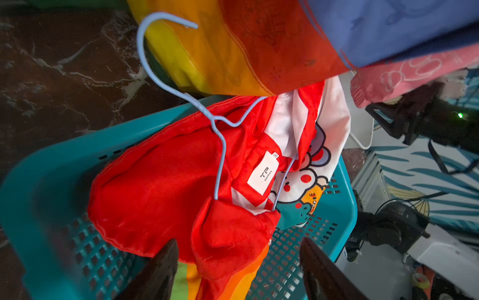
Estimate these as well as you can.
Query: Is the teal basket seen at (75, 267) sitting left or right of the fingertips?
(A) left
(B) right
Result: A
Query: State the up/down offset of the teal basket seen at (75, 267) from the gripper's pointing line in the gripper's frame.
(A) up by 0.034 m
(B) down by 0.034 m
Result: B
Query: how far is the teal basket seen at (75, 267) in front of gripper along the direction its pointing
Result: 0.008 m
